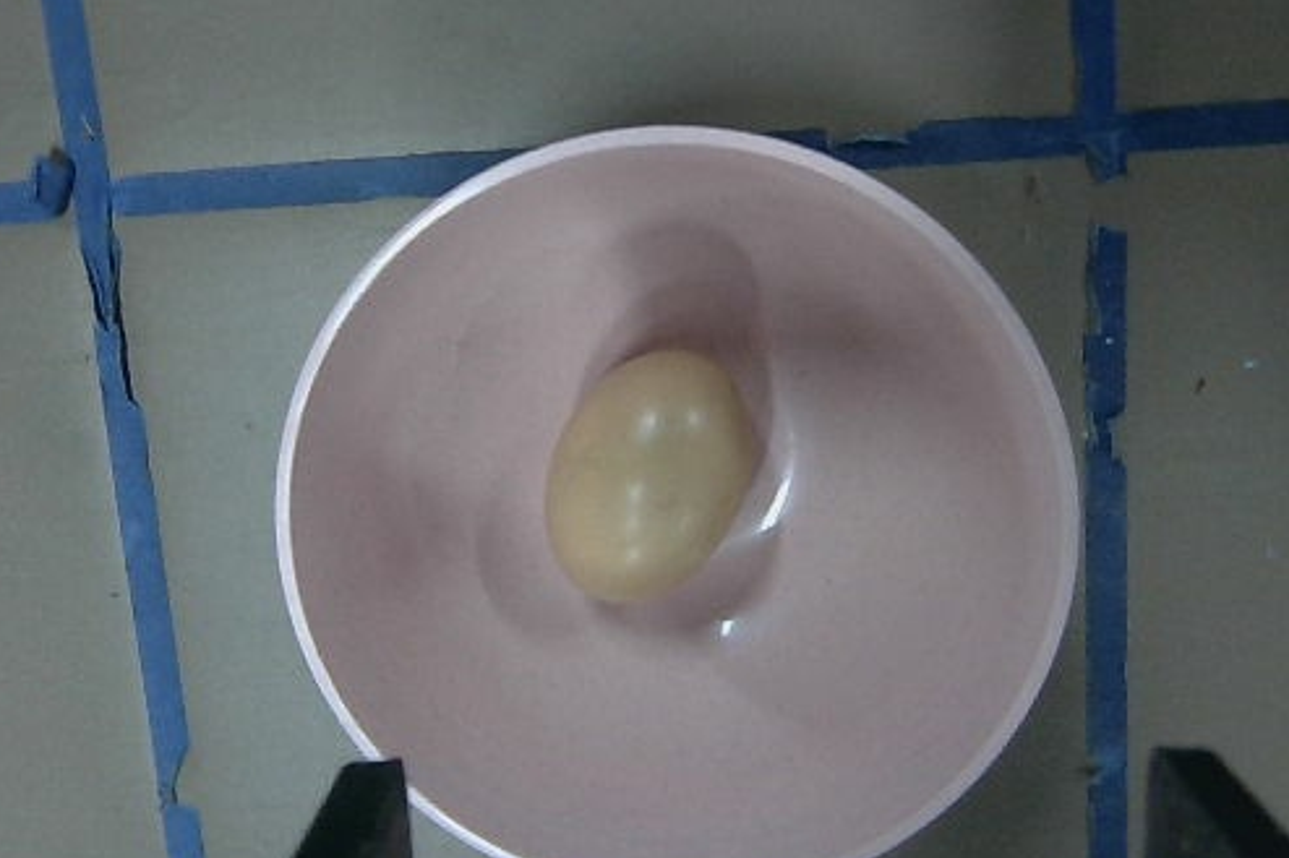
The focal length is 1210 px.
Can you estimate how wide the egg actually is, in mm?
Answer: 42 millimeters.
How far away does the egg sit from the point where this was shot, in mm?
Answer: 261 millimeters.
